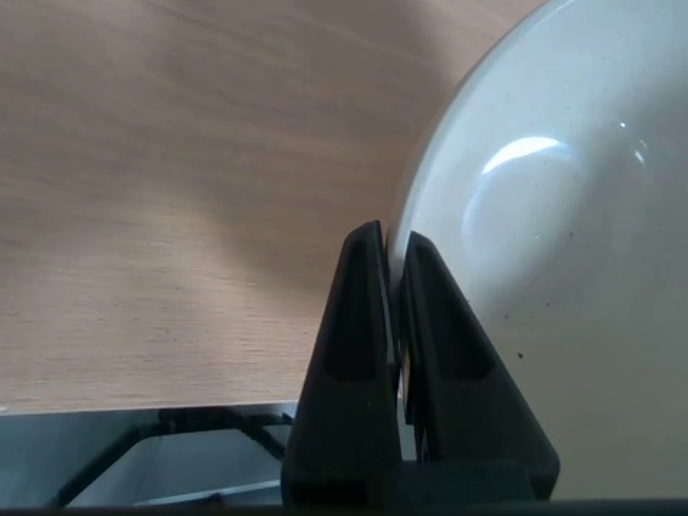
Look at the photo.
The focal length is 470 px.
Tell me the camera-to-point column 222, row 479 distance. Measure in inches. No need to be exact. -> 34 in
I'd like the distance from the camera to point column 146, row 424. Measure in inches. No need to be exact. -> 34 in
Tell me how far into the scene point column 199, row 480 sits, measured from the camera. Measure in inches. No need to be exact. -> 33 in
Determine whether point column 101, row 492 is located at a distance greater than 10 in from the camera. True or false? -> true
